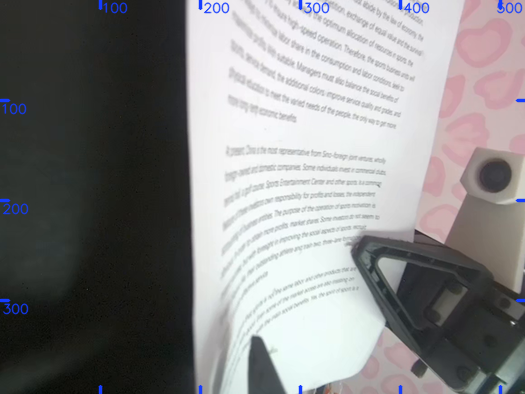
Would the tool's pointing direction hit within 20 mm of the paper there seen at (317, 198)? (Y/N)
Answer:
N
